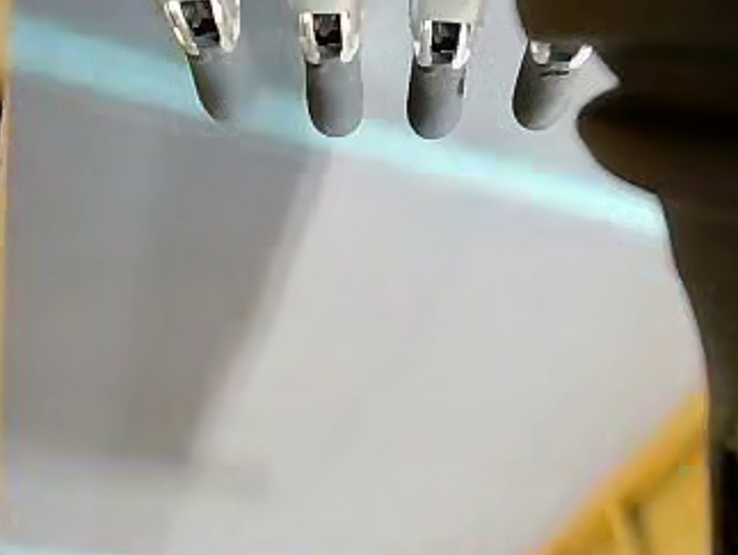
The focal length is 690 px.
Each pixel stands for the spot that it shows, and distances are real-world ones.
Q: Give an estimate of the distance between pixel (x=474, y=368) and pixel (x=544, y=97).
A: 931 mm
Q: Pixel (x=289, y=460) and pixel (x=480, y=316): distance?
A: 425 mm
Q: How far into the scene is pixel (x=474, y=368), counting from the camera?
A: 1058 mm
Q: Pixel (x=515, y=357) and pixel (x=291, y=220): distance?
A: 417 mm
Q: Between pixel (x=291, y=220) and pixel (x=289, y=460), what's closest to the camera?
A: pixel (x=291, y=220)
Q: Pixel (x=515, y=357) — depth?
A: 1046 mm
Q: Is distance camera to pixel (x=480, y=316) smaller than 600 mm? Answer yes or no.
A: no
